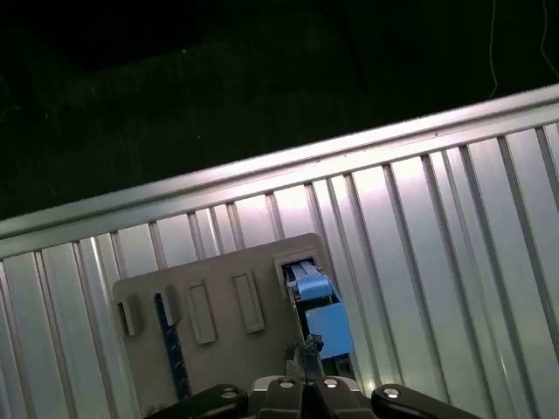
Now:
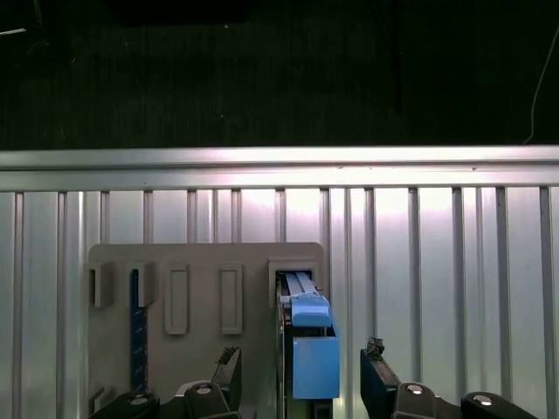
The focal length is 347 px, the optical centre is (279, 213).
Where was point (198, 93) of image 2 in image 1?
[172, 120]
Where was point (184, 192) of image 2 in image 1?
[184, 215]
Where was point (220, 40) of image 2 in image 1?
[181, 65]
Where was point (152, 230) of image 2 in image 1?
[163, 255]
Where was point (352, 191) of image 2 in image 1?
[333, 180]
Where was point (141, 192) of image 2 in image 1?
[146, 224]
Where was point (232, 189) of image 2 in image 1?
[226, 203]
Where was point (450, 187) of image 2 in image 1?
[418, 156]
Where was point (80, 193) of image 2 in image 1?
[92, 238]
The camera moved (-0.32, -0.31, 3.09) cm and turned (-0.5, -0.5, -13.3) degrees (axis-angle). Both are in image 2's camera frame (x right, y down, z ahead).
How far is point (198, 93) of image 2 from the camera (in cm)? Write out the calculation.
In image 1: (172, 120)
Lens distortion: small
With the camera's turn undone = (172, 120) rotated by (0.5, 0.5, 13.3) degrees = (200, 95)
Shift in x = 200 - 198 = 2 px, too small to triangulate
Depth by eye ~ 111.3 cm
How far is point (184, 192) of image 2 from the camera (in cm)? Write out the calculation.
In image 1: (184, 215)
Lens distortion: small
With the camera's turn undone = (184, 215) rotated by (0.5, 0.5, 13.3) degrees = (190, 190)
Shift in x = 190 - 184 = 6 px, too small to triangulate
Depth by eye ~ 31.0 cm
